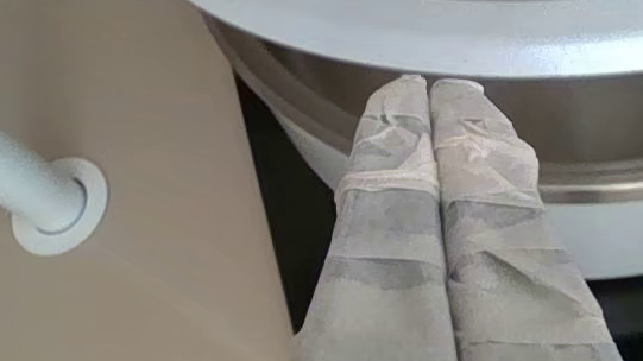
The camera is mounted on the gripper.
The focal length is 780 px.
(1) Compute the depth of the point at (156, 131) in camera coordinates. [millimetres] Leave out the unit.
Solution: 434
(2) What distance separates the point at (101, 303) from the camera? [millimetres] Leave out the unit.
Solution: 396
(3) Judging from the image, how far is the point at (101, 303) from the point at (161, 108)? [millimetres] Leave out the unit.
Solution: 113
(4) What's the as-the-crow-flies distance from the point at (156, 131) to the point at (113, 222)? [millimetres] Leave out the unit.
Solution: 56
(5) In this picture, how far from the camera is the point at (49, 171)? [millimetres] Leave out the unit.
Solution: 409
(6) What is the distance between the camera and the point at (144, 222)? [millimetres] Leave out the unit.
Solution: 410
